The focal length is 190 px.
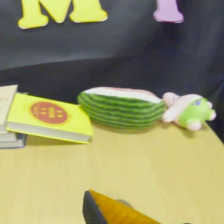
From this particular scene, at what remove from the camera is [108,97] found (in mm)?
616

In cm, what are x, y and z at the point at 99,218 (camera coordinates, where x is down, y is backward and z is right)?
(7.6, -10.5, -0.1)

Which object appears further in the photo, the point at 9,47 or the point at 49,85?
the point at 49,85

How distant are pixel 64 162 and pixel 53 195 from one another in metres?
0.131

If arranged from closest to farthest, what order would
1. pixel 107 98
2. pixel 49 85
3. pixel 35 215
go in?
pixel 35 215
pixel 107 98
pixel 49 85

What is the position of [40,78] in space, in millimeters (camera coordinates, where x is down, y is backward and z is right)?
(-165, -759, -294)

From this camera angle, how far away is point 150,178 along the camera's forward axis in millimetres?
505

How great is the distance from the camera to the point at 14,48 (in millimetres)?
655

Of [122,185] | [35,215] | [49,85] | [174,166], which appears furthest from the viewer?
[49,85]

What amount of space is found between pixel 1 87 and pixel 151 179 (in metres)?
0.712

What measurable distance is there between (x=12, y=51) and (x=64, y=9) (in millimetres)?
290

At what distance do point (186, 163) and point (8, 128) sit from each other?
56.8 cm

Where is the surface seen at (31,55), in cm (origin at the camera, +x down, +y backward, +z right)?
(-26.8, -69.5, -30.5)

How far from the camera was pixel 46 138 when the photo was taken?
2.014ft

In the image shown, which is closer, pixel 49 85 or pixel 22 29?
pixel 22 29

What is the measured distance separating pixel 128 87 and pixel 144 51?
0.203 m

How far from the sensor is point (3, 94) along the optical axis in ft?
2.073

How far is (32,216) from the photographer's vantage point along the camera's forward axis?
1.166ft

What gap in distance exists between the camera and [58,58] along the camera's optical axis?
0.737 metres

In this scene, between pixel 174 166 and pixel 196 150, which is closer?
pixel 174 166

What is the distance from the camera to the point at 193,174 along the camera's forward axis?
1.732 feet

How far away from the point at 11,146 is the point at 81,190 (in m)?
0.286

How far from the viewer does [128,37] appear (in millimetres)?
771
